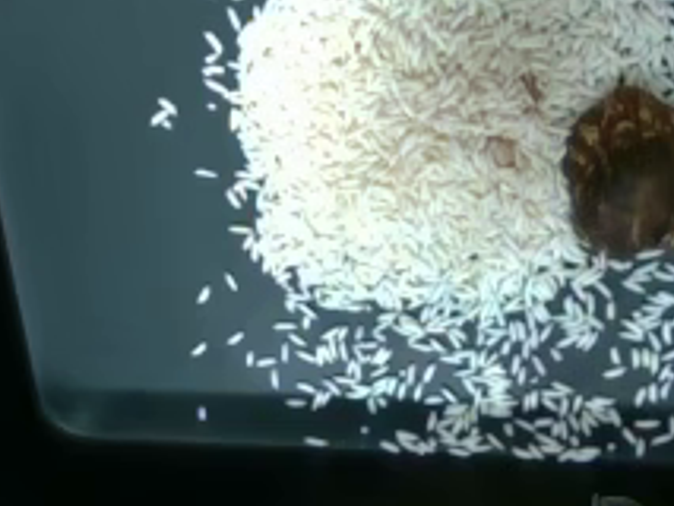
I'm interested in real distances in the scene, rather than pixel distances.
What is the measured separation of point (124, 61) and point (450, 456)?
5.93 inches

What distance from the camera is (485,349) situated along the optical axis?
0.30 meters

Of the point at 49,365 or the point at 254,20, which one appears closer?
the point at 254,20

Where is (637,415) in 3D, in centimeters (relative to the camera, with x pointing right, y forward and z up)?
(8.3, 30.1, -4.5)

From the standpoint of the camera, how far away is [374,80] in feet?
0.87

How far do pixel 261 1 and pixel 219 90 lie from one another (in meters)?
0.03

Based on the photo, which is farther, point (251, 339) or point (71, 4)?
point (251, 339)

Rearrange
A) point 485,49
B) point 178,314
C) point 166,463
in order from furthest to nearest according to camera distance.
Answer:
1. point 166,463
2. point 178,314
3. point 485,49

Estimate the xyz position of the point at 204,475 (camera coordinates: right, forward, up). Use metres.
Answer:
(-0.042, 0.326, -0.070)

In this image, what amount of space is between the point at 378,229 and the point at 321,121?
0.112 feet

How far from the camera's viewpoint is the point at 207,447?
1.074 ft

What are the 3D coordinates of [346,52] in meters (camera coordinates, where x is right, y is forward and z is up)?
(0.002, 0.264, 0.052)

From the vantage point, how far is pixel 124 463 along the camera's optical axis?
13.00 inches

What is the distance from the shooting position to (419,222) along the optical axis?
282 millimetres

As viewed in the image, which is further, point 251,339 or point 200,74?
point 251,339

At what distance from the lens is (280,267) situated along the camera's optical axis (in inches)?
11.63

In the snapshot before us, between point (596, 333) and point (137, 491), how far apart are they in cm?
14.7

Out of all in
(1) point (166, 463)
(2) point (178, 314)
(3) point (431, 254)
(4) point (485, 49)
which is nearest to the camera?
(4) point (485, 49)

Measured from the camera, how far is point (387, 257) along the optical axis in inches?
11.37

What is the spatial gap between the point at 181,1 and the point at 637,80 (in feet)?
0.38

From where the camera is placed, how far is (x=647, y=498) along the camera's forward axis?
307 mm

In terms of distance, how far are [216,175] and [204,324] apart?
0.161 ft

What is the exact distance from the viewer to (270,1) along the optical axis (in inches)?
10.30
